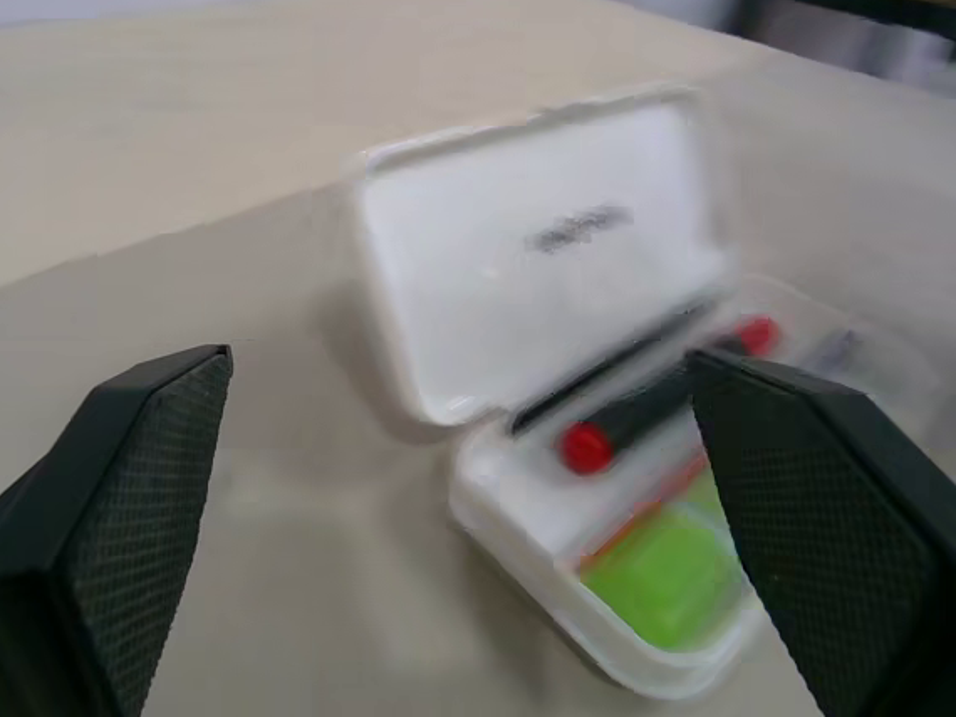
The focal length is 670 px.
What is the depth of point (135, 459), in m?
0.067
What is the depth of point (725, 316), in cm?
26.3
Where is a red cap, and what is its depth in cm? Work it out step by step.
Pixel: (584, 447)
Edge pixels: (566, 431), (603, 468)
Apparent size = sqrt((603 - 566)**2 + (468 - 431)**2) = 52 px
True size ~ 1.5 cm
Distance = focal length * true size / apparent size = 670 * 1.5 / 52 = 19.3 cm
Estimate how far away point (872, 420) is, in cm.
7.1
